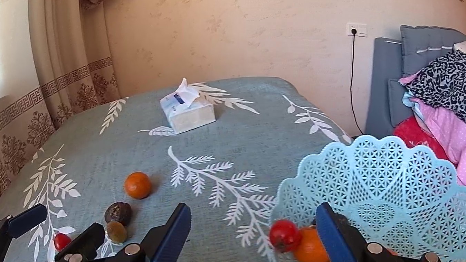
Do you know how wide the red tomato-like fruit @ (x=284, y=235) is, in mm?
Around 24 mm
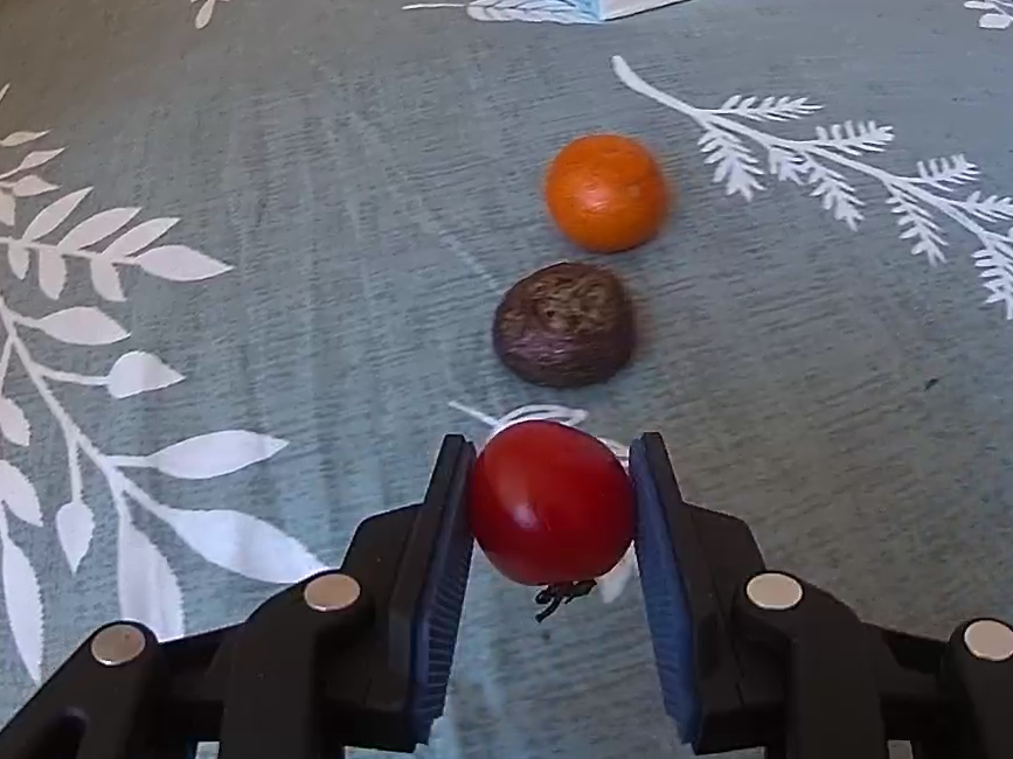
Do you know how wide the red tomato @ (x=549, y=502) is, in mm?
Around 27 mm
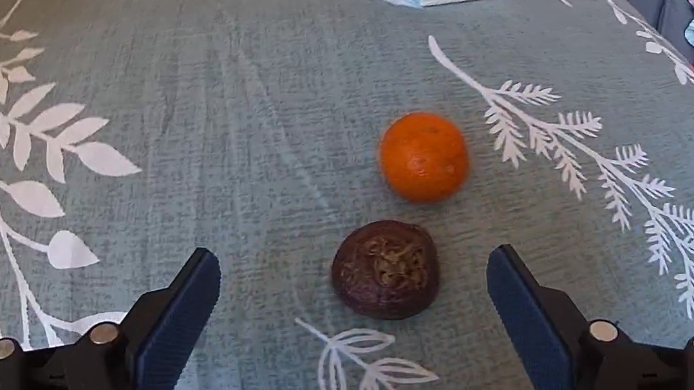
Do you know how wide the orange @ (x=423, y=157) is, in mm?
Around 38 mm
